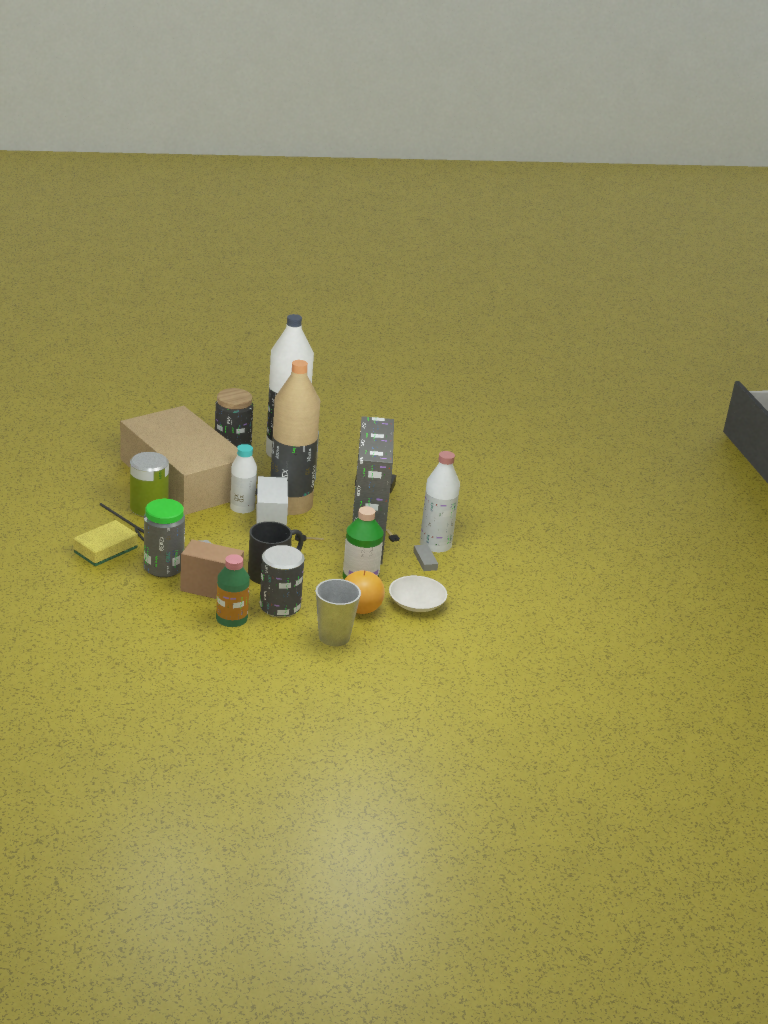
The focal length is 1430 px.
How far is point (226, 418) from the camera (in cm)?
293.0
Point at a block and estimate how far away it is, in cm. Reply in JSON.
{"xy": [203, 567], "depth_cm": 253.6}
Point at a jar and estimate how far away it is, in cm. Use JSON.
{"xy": [163, 537], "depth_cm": 255.7}
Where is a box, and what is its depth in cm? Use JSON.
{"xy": [374, 469], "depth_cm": 260.3}
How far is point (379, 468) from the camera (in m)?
2.601
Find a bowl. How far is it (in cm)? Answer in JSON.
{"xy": [418, 593], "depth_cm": 263.0}
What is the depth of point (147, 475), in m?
2.726
